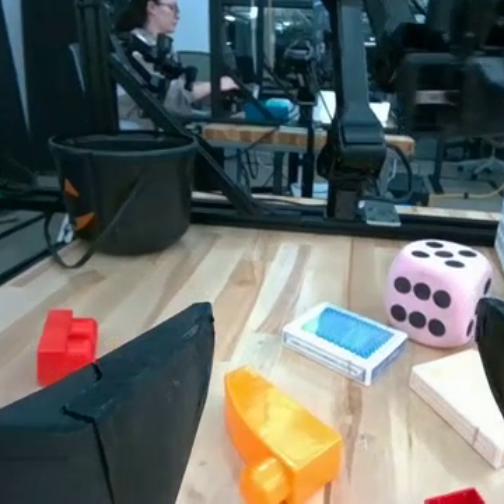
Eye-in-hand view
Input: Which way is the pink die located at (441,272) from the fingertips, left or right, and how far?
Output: 101 mm to the right
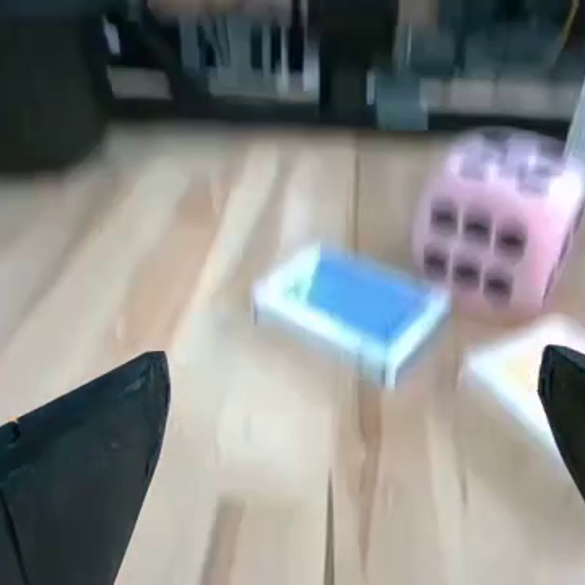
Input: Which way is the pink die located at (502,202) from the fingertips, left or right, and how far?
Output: 85 mm to the right
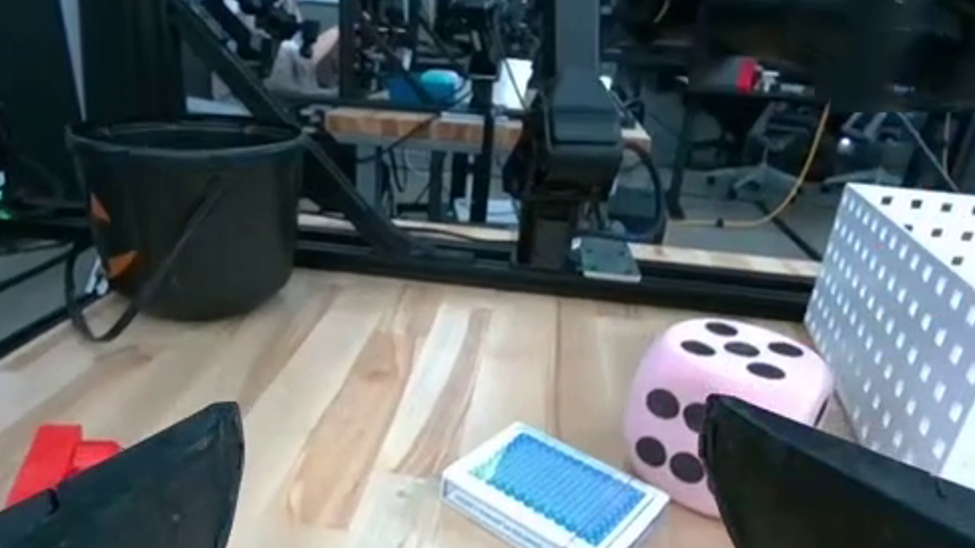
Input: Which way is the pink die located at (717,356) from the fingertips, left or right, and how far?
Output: 132 mm to the right
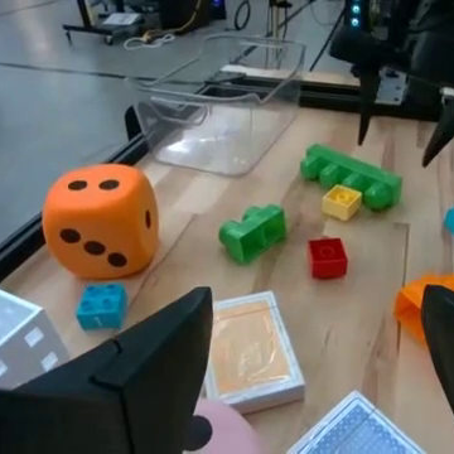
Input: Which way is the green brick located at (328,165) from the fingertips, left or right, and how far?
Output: 42 mm to the right
